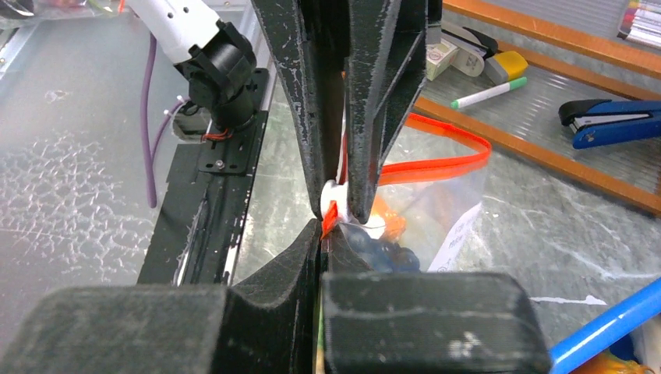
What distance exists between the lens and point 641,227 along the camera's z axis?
41.2 centimetres

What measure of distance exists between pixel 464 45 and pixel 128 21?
24.51 inches

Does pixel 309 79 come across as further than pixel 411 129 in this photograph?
No

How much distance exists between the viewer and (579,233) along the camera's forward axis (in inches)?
16.26

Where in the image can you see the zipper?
(436, 167)

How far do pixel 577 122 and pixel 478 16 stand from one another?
0.202 m

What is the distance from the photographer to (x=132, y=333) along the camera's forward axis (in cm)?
3.1

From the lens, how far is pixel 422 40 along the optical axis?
141 mm

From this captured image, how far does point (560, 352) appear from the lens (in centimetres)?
24.8

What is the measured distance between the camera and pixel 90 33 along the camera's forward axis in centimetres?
63.9

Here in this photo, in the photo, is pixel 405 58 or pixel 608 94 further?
pixel 608 94

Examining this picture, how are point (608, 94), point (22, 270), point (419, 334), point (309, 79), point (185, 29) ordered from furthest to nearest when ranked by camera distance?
point (608, 94) > point (22, 270) > point (185, 29) > point (309, 79) > point (419, 334)

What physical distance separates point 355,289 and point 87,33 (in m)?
0.832

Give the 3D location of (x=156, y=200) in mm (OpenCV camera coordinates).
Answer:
(-249, 21, 464)

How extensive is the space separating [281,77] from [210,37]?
322 millimetres

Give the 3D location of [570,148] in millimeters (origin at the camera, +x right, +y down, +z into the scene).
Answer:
(319, -50, 456)

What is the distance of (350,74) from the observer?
11.0 cm

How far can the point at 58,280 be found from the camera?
0.422m
